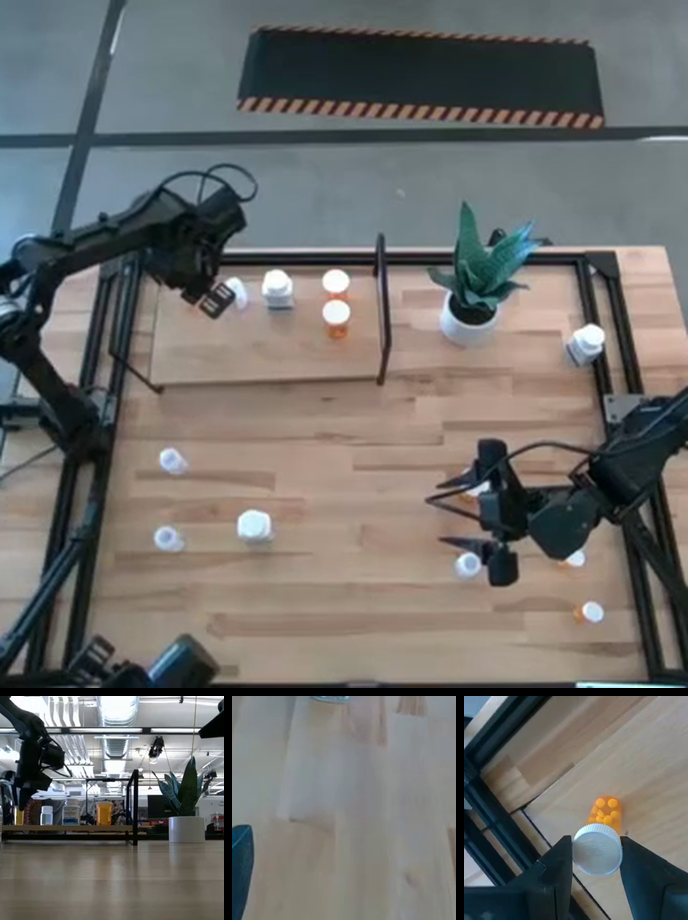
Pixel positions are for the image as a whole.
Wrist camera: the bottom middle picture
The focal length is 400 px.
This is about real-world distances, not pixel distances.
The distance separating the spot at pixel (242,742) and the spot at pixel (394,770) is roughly 12.8 centimetres.
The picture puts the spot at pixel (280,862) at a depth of 26.6 centimetres.
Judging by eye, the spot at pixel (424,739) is 36.8 centimetres from the camera.
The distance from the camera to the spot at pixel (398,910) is 25.9 centimetres.
